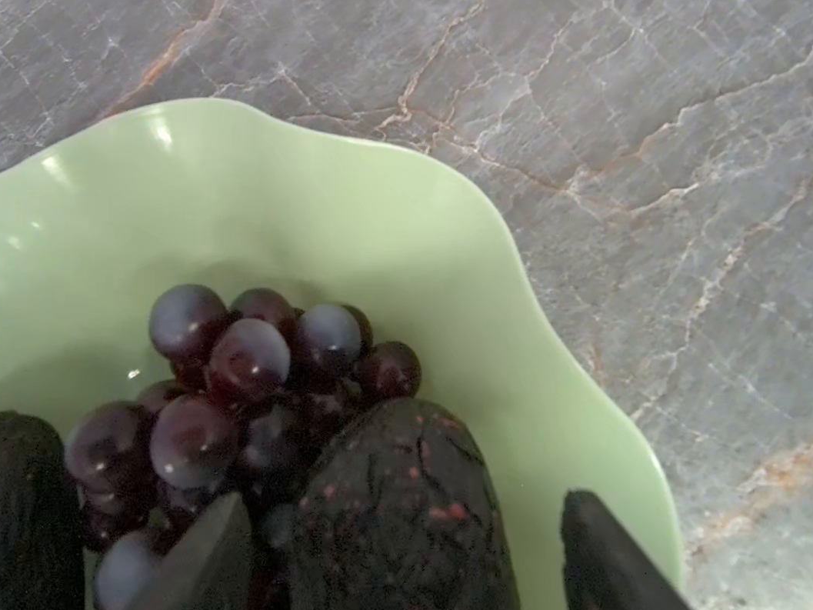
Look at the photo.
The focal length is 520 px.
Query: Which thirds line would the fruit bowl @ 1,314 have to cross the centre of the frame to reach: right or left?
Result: Right
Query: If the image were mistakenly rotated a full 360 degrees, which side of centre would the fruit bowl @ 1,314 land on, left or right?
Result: Left
